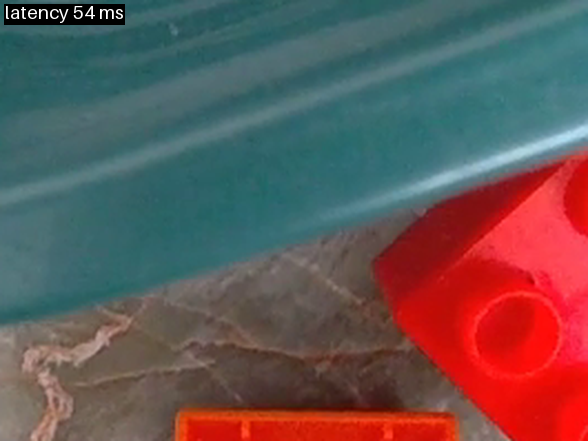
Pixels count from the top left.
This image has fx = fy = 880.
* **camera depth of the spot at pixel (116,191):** 3.3 cm
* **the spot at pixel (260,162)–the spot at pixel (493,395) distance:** 6.1 cm
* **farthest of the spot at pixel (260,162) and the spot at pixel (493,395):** the spot at pixel (493,395)
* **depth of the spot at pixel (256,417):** 9.4 cm
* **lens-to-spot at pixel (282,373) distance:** 10.5 cm
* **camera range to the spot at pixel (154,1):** 9.1 cm
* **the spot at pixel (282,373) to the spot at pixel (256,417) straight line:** 1.2 cm
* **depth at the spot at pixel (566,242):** 8.4 cm
